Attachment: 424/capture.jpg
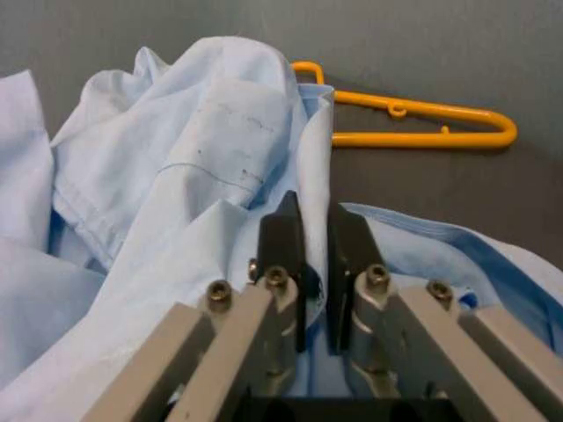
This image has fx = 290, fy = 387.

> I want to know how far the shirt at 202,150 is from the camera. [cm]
About 16.5cm from the camera.
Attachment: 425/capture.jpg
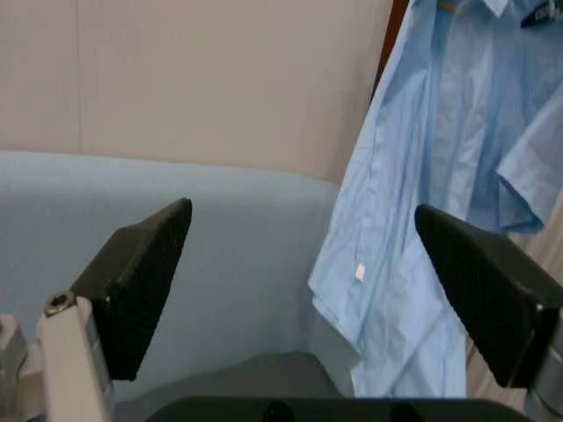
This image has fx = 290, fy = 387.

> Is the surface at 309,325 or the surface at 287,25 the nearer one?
The surface at 287,25.
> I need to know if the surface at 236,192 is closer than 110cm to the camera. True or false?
True
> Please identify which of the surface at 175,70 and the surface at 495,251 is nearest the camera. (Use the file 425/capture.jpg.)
Going with the surface at 495,251.
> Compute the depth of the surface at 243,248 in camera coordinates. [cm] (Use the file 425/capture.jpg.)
Depth: 68.1cm.
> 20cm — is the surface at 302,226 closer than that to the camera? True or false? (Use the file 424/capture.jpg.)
True
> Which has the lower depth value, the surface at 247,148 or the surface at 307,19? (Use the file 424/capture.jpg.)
The surface at 247,148 is closer.
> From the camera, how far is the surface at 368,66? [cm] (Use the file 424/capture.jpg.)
Close to 41.9cm.
